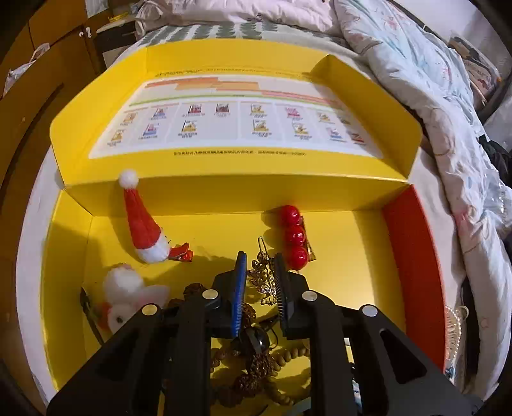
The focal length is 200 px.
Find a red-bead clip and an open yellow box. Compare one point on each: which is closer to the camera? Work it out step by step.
Red-bead clip: pixel (294, 237), depth ≈ 15.0 cm
Open yellow box: pixel (352, 243), depth ≈ 17.1 cm
Compare the depths: 15.0 < 17.1
Closer: red-bead clip
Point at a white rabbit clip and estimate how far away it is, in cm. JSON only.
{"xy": [124, 294], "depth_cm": 10.1}
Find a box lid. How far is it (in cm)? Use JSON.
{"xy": [230, 128], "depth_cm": 15.5}
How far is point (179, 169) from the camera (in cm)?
12.5
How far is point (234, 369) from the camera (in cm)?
11.2
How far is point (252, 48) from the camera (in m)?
0.244
